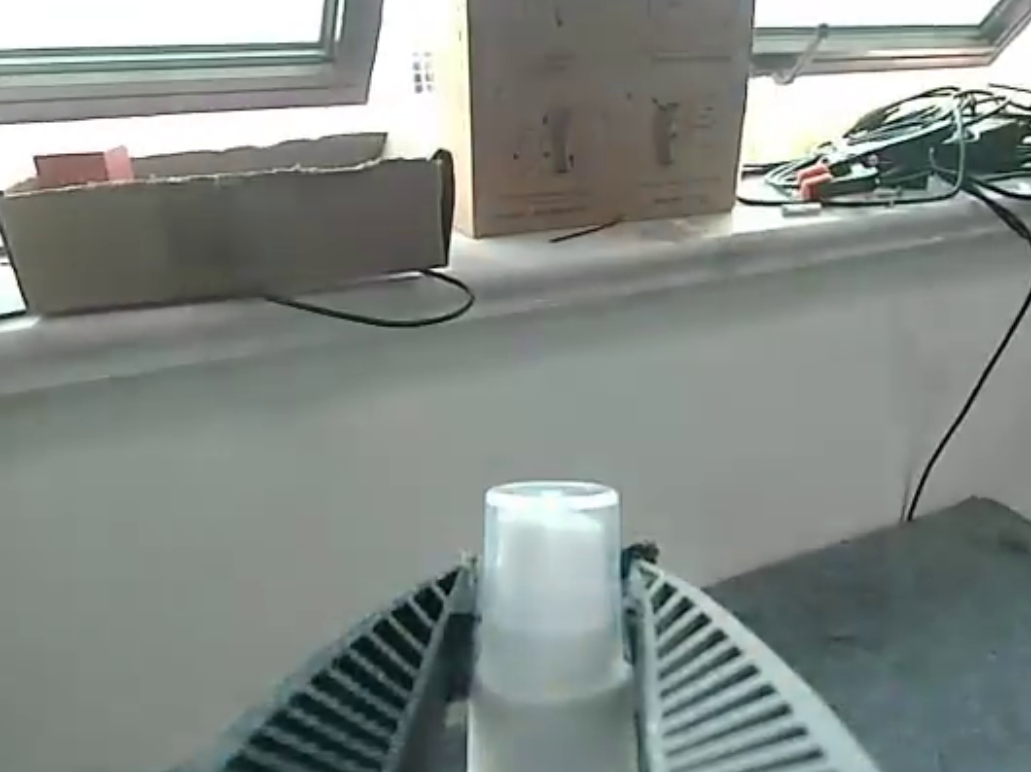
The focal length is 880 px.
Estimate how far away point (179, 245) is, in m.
0.364
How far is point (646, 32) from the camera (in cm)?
49.4
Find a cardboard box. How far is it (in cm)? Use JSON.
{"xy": [294, 216], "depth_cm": 37.1}
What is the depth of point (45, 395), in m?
0.403
